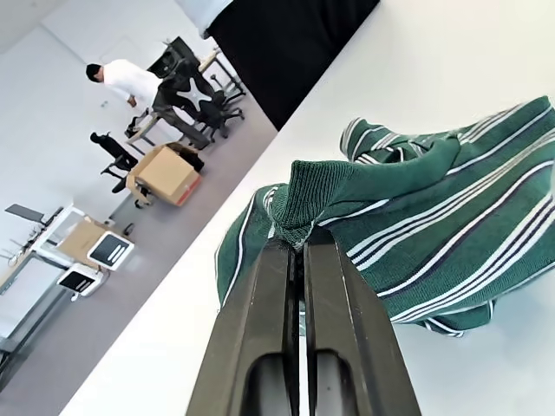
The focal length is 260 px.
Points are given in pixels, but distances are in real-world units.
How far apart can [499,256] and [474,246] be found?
1.1 cm

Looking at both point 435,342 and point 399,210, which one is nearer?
point 399,210

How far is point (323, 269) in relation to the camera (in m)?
0.07

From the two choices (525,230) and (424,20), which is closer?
(525,230)

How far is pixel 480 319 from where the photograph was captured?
0.15 metres

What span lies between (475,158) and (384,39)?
508mm

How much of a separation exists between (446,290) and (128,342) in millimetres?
457

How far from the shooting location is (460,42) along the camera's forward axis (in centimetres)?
37.3

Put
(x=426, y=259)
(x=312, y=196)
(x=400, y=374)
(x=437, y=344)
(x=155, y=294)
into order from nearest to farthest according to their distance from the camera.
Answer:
(x=400, y=374)
(x=312, y=196)
(x=426, y=259)
(x=437, y=344)
(x=155, y=294)

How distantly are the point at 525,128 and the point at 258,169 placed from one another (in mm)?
402

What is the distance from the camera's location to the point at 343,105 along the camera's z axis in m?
0.47

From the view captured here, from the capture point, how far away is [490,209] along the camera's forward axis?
130 millimetres

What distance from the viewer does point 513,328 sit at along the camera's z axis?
0.540 feet

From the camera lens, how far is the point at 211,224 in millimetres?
479

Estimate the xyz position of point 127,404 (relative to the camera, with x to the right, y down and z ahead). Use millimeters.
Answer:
(-199, 231, 332)

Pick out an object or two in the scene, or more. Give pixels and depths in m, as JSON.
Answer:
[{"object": "T-shirt", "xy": [346, 185], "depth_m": 0.093}]

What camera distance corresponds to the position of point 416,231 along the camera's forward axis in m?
0.12

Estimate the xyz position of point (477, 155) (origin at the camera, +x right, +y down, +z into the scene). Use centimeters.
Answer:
(11.3, -4.0, 15.5)
